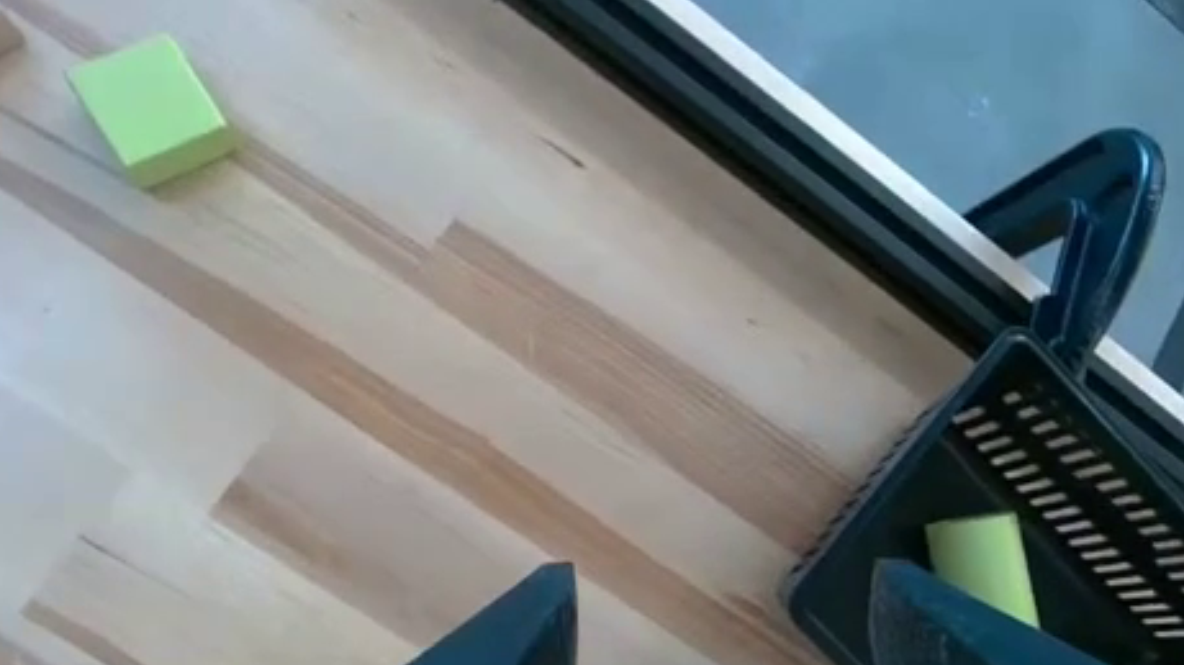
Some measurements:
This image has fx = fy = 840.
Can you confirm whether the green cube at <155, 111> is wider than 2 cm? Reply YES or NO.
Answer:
YES.
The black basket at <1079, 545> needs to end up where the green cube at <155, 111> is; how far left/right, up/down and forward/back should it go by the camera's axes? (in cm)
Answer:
28.5 left / 12.6 up / 5.9 back
